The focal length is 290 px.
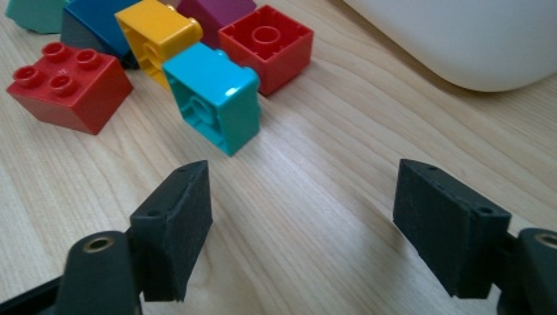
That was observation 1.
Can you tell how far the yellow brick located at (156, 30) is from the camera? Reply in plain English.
Looking through the camera, the yellow brick located at (156, 30) is about 4.5 inches away.
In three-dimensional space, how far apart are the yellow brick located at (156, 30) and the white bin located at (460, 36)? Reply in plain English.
The white bin located at (460, 36) lies at a distance from the yellow brick located at (156, 30) of about 4.9 inches.
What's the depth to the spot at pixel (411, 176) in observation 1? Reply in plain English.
From the lens, the spot at pixel (411, 176) in observation 1 is about 3.2 inches away.
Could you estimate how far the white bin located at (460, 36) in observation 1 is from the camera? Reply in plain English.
The picture puts the white bin located at (460, 36) in observation 1 at a depth of 4.6 inches.
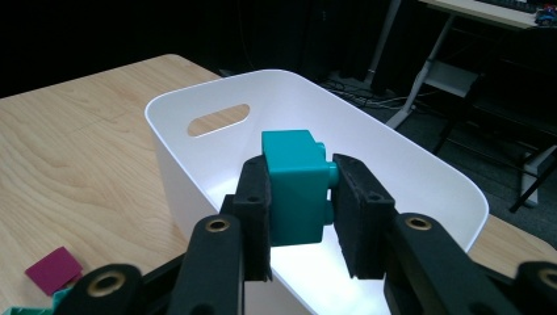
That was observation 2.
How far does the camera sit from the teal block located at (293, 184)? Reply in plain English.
In camera coordinates, the teal block located at (293, 184) has a depth of 3.7 inches.
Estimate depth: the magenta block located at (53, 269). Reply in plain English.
The estimated depth of the magenta block located at (53, 269) from the camera is 9.9 inches.
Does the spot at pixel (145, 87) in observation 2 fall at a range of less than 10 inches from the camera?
No
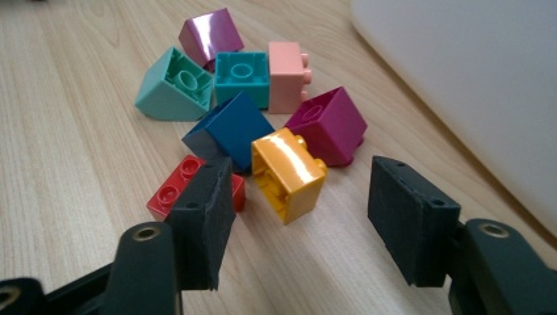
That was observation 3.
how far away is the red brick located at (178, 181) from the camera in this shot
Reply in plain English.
Measured from the camera, the red brick located at (178, 181) is 5.0 inches away.
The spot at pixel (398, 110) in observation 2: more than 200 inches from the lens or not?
No
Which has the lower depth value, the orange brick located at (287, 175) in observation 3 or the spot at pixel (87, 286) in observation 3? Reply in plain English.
Between the spot at pixel (87, 286) in observation 3 and the orange brick located at (287, 175) in observation 3, the nearer to the camera turns out to be the spot at pixel (87, 286) in observation 3.
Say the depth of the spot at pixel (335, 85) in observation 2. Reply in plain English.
The camera's distance to the spot at pixel (335, 85) in observation 2 comes out to 81.5 inches.
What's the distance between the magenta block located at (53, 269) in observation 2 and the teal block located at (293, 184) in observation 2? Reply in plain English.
The estimated distance from the teal block located at (293, 184) in observation 2 to the magenta block located at (53, 269) in observation 2 is 10.8 inches.
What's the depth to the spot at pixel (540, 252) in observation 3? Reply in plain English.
The z-distance from the camera to the spot at pixel (540, 252) in observation 3 is 5.5 inches.
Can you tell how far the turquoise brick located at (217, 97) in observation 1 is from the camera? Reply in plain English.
The picture puts the turquoise brick located at (217, 97) in observation 1 at a depth of 3.8 inches.
